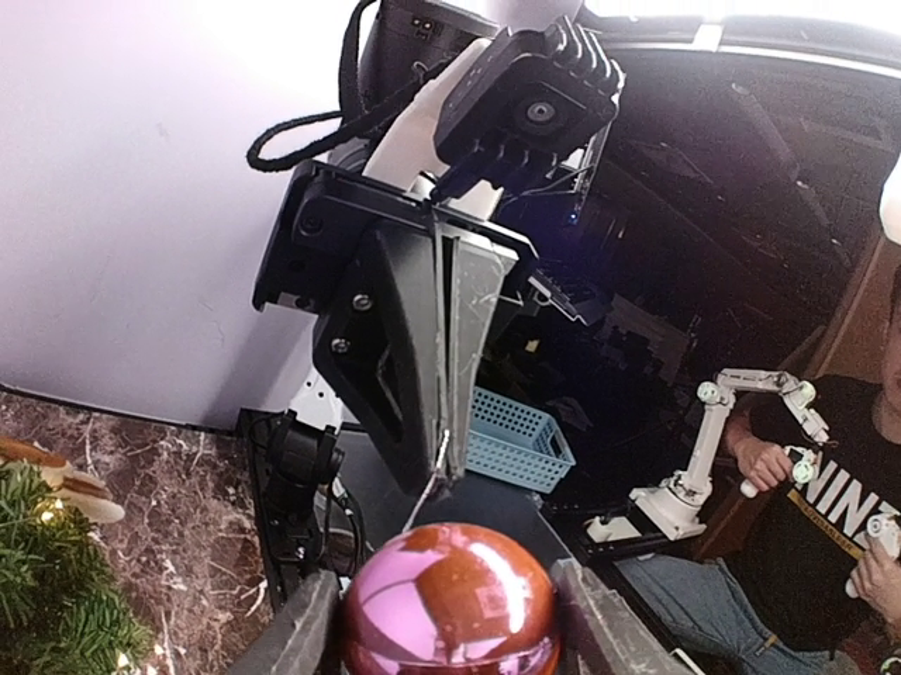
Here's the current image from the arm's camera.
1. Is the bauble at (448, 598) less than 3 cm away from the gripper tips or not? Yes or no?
yes
